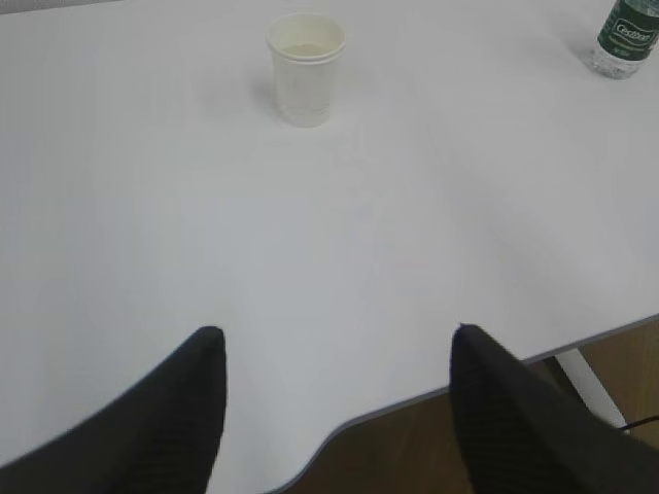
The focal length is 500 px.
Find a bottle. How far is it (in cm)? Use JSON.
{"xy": [630, 31], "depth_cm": 55.3}
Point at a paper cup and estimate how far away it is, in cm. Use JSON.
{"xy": [305, 41], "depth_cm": 50.6}
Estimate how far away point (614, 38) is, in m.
0.573
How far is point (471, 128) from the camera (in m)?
0.536
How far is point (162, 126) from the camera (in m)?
0.514
